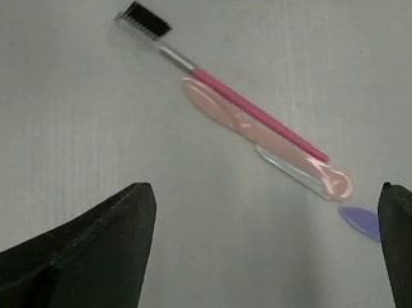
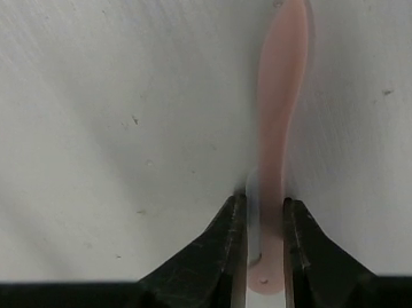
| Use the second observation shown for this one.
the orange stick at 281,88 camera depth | 4.8 inches |
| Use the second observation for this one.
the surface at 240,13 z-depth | 4.5 inches |
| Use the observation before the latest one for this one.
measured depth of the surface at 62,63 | 10.8 inches |
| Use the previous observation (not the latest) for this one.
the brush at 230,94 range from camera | 10.5 inches |
